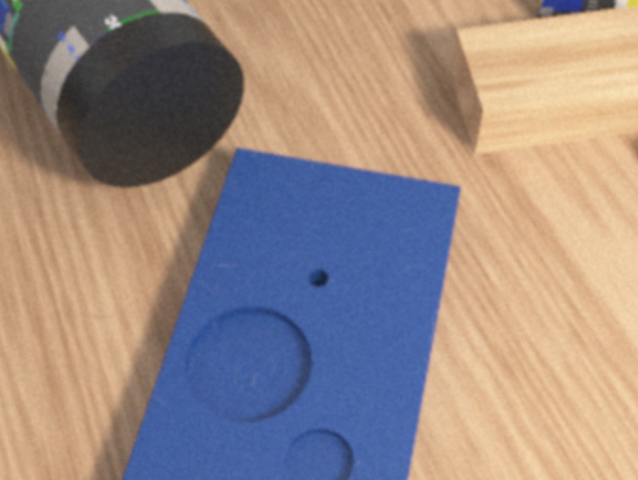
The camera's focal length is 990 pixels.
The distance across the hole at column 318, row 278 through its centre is 0.006 metres.
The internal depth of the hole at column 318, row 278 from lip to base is 0.007 metres.
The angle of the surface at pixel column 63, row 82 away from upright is 37 degrees.
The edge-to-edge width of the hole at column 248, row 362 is 0.036 metres.
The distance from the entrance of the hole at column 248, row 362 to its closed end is 0.004 metres.
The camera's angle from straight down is 32 degrees.
